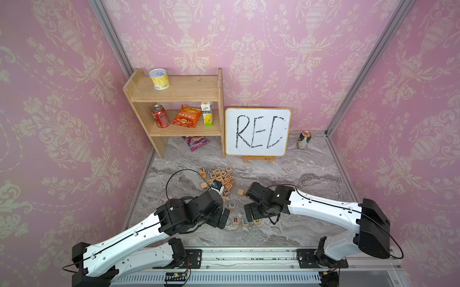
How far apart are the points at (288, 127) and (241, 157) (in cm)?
32.2
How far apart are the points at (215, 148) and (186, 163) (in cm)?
19.9
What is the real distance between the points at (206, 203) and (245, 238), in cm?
42.8
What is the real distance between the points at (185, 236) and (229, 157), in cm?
48.4
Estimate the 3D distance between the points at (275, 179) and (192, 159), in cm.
50.8
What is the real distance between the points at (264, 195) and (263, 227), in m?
0.32
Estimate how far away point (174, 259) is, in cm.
63.1
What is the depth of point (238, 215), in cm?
87.4
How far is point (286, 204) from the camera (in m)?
0.53
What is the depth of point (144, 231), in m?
0.44
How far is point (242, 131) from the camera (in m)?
0.98
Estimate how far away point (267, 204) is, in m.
0.62
